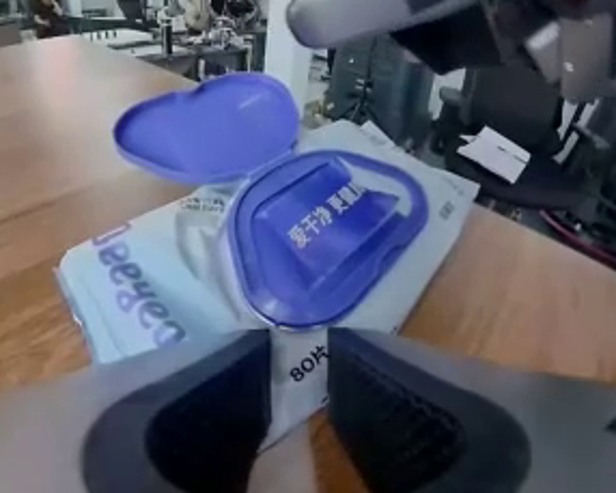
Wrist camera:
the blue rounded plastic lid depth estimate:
16.8 cm.
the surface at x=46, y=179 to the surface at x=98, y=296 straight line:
13.2 cm.
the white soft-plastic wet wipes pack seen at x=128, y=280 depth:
11.8 cm.
